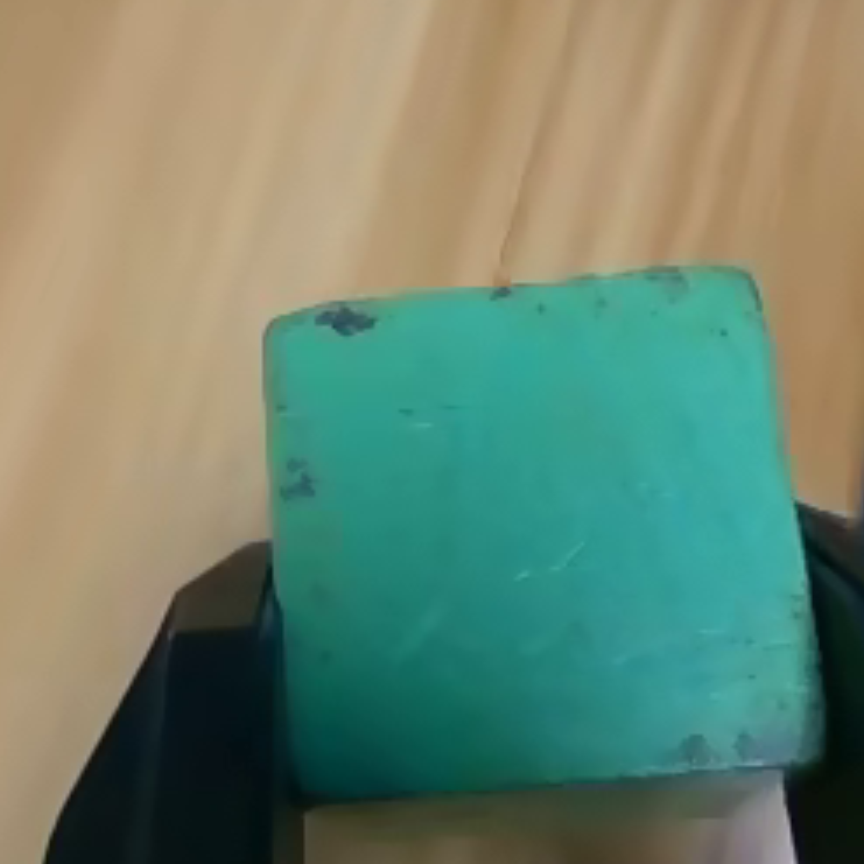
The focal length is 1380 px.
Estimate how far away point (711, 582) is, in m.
0.11
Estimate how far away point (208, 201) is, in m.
0.22
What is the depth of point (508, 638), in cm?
11.0
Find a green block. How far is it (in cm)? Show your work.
Location: (540, 578)
Edges: (273, 571), (795, 522)
Span in the image = √((795 - 273)² + (571 - 522)²) = 524 px
Physical span ≈ 4.2 cm
Distance = focal length · physical span / span in the image = 1380 · 4.2 / 524 = 11.1 cm
